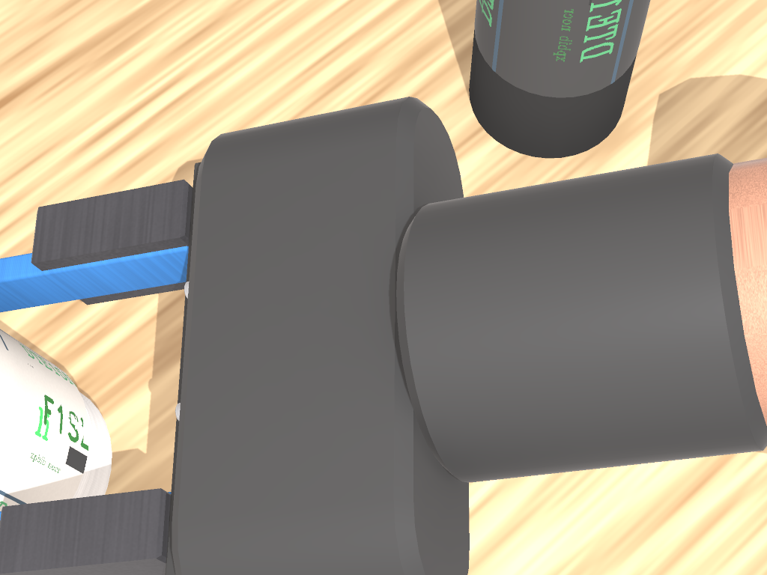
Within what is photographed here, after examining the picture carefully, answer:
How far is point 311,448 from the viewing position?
0.364 metres

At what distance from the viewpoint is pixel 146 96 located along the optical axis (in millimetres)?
592

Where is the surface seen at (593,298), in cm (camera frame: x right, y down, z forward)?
(4.7, 0.2, 34.2)

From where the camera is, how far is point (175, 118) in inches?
23.14

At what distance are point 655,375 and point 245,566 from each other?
0.106 m

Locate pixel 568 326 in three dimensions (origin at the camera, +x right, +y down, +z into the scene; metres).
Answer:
(0.041, 0.009, 0.343)

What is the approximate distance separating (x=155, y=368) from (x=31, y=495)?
0.340ft

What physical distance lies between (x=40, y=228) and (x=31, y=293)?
0.072ft

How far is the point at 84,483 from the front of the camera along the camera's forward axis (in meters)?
0.467

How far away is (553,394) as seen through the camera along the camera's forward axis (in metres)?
0.348

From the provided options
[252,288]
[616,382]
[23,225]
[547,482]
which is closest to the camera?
[616,382]

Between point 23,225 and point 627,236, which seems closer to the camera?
point 627,236

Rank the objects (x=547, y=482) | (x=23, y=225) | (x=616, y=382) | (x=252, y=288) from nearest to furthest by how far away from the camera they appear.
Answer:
(x=616, y=382) → (x=252, y=288) → (x=547, y=482) → (x=23, y=225)

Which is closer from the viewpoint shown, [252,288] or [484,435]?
[484,435]

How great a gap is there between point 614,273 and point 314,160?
0.094 meters

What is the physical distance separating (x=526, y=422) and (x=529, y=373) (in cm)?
1.3

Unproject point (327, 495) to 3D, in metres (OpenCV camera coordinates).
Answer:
(-0.013, 0.048, 0.357)

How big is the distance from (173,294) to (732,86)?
9.03 inches

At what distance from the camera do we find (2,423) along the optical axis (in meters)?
0.425

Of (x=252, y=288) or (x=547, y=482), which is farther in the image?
(x=547, y=482)

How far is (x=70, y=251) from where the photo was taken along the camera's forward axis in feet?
1.404

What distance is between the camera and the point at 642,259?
1.116 ft

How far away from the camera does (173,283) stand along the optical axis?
0.440 m
